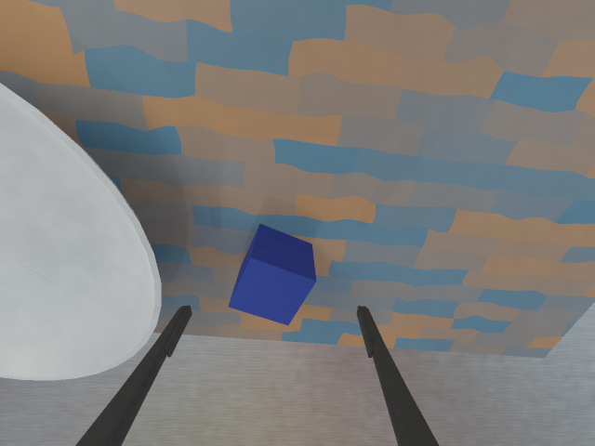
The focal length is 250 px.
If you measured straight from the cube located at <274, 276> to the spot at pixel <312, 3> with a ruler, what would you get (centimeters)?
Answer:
around 10.8 centimeters
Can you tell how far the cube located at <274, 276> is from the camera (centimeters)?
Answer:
around 11.0 centimeters
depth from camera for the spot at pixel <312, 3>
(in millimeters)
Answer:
around 91 millimeters
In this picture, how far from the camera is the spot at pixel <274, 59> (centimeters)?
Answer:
around 9.9 centimeters
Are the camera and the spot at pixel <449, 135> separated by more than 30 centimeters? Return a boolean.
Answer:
false
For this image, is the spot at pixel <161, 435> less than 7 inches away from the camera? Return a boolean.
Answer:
false
